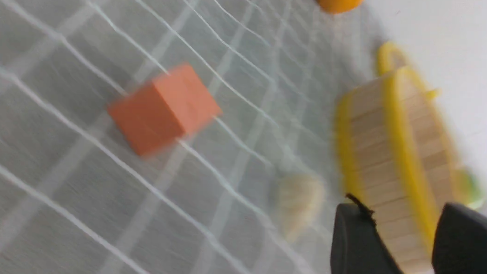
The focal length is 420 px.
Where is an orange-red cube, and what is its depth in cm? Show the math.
Location: (165, 110)
Endpoints: (125, 136), (204, 85)
Apparent span = √((204 - 125)² + (136 - 85)²) = 94 px
Actual span ≈ 4.9 cm
Distance = focal length · actual span / apparent span = 420 · 4.9 / 94 = 21.9 cm
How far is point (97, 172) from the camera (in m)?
0.20
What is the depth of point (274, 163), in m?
0.35
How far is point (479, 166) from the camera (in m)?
0.95
